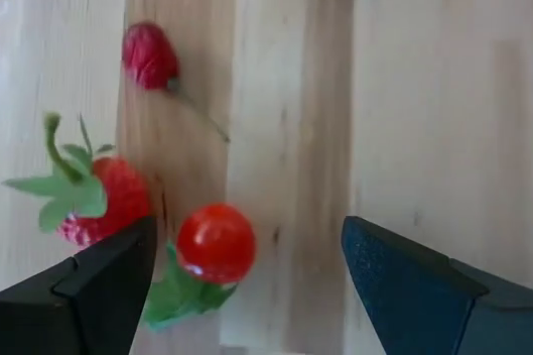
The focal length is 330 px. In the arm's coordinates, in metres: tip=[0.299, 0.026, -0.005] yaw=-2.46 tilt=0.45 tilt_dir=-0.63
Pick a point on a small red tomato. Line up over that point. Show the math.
Small red tomato: pixel (216, 242)
Going straight down, the gripper lands at: (257, 233)
Gap right in the picture ≈ -0.013 m
Gap up in the picture ≈ -0.001 m
Picture right, in the arm's axes = (cos(yaw), sin(yaw)) = (cos(-2.46), sin(-2.46)) = (-0.777, -0.630)
Picture up, in the arm's axes = (-sin(yaw), cos(yaw)) = (0.630, -0.777)
Move = gap right × picture right + gap up × picture up = -0.013 × (-0.777, -0.630) + (-0.001) × (0.630, -0.777) = (0.009, 0.009) m
Target = tip + move = (0.299, 0.026) + (0.009, 0.009) = (0.308, 0.035) m
Distance to move = √(0.009² + 0.009²) = 0.013 m
Lined up before moving (within 0.02 m)? 0.013 < 0.02, so yes
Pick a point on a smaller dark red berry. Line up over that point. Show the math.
Smaller dark red berry: pixel (149, 55)
Going straight down, the gripper lands at: (257, 233)
Gap right in the picture ≈ -0.036 m
Gap up in the picture ≈ 0.060 m
Picture right, in the arm's axes = (cos(yaw), sin(yaw)) = (cos(-2.46), sin(-2.46)) = (-0.777, -0.630)
Picture up, in the arm's axes = (-sin(yaw), cos(yaw)) = (0.630, -0.777)
Move = gap right × picture right + gap up × picture up = -0.036 × (-0.777, -0.630) + 0.060 × (0.630, -0.777) = (0.066, -0.024) m
Target = tip + move = (0.299, 0.026) + (0.066, -0.024) = (0.365, 0.002) m
Distance to move = √(0.066² + (-0.024)²) = 0.070 m
Lined up before moving (within 0.02 m)? 0.070 ≥ 0.02, so no
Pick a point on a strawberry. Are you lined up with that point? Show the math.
Strawberry: pixel (104, 202)
Going straight down, the gripper lands at: (257, 233)
Gap right in the picture ≈ -0.047 m
Gap up in the picture ≈ 0.011 m
Picture right, in the arm's axes = (cos(yaw), sin(yaw)) = (cos(-2.46), sin(-2.46)) = (-0.777, -0.630)
Picture up, in the arm's axes = (-sin(yaw), cos(yaw)) = (0.630, -0.777)
Move = gap right × picture right + gap up × picture up = -0.047 × (-0.777, -0.630) + 0.011 × (0.630, -0.777) = (0.043, 0.021) m
Target = tip + move = (0.299, 0.026) + (0.043, 0.021) = (0.342, 0.047) m
Distance to move = √(0.043² + 0.021²) = 0.048 m
Lined up (within 0.02 m)? 0.048 ≥ 0.02, so no
